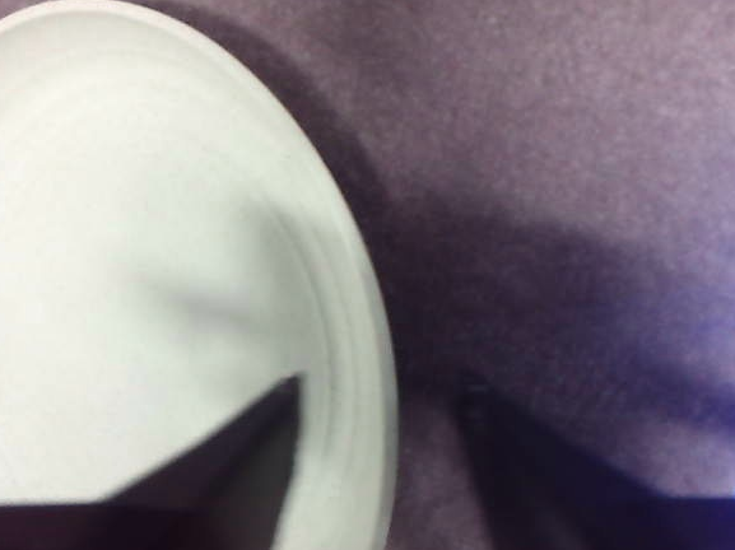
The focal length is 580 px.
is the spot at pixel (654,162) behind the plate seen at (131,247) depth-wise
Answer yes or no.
No
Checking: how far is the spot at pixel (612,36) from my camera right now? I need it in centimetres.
11.5 centimetres or so.
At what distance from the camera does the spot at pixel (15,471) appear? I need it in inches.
The spot at pixel (15,471) sits about 8.4 inches away.
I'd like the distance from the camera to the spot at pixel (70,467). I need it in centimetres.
19.8 centimetres, roughly.
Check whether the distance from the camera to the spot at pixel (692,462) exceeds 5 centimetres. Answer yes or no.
Yes
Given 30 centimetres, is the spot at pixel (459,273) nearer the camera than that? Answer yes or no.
Yes
